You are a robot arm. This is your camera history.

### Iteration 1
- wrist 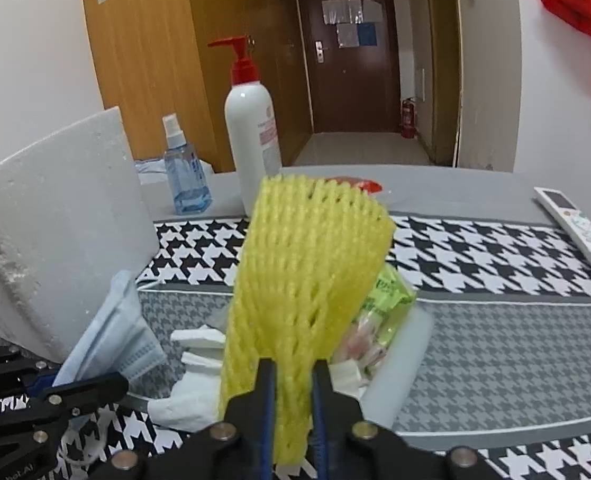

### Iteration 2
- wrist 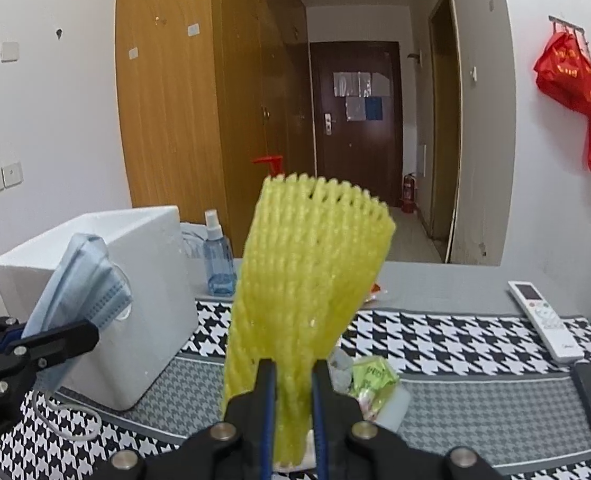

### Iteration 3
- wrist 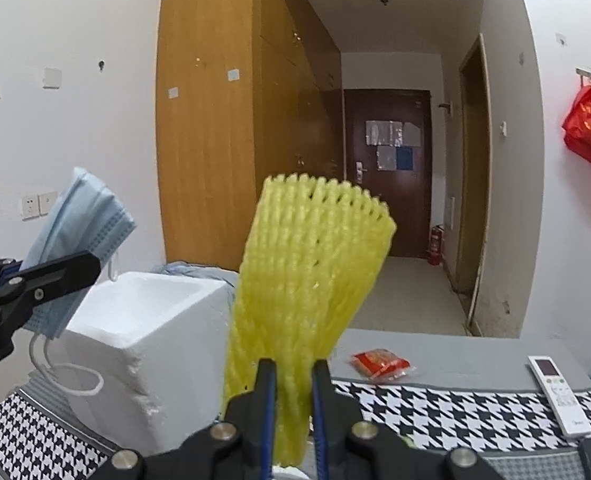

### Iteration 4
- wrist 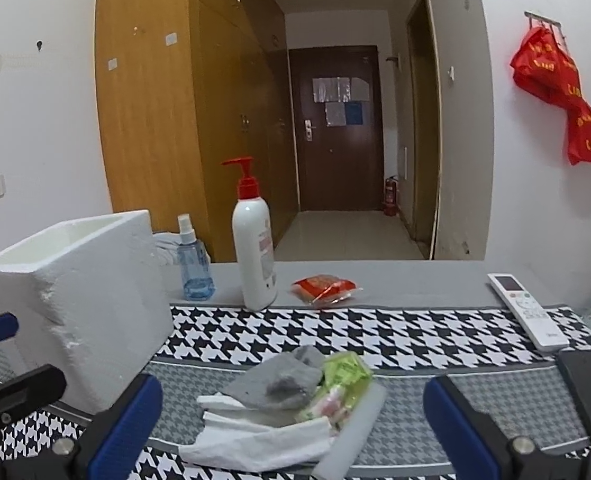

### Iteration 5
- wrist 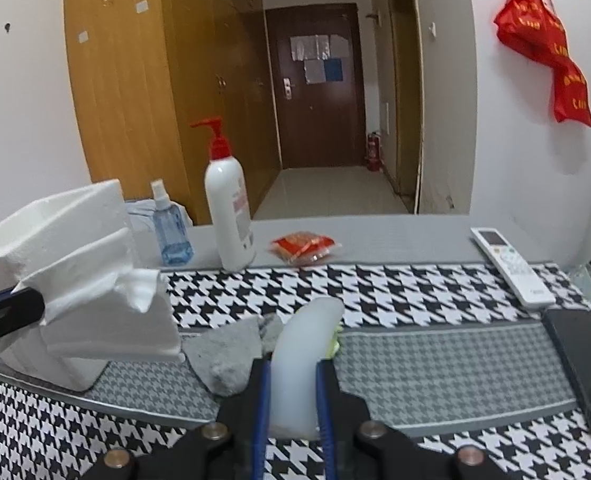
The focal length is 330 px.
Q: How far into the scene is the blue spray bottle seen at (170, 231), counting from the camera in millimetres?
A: 438
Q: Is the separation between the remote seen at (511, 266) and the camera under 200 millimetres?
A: no
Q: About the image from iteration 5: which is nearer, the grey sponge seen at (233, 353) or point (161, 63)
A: grey sponge seen at (233, 353)
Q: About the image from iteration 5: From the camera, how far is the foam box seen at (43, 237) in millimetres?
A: 210
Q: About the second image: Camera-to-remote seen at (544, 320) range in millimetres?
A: 316
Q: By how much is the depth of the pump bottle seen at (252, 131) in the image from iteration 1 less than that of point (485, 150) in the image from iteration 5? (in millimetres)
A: 823
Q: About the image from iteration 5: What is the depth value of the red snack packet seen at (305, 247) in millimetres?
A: 411
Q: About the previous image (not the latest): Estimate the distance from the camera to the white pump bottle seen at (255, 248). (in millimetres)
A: 395
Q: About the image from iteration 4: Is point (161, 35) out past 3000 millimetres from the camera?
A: no
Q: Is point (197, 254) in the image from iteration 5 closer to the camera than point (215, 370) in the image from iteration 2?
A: no
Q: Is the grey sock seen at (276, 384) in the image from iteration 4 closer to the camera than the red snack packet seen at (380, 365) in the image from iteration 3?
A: yes
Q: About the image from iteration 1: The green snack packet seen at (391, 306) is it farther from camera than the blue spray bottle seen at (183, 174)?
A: no
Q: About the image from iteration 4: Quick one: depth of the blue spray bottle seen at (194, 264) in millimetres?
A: 450
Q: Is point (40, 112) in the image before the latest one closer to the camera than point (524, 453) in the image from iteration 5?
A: no
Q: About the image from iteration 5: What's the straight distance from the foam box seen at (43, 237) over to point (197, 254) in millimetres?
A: 277
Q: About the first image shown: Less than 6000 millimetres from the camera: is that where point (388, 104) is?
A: yes
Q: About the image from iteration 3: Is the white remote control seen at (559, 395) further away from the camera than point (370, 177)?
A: no
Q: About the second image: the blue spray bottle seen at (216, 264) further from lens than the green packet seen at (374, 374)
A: yes
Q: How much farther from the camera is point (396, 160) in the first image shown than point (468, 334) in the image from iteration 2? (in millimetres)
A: 2327
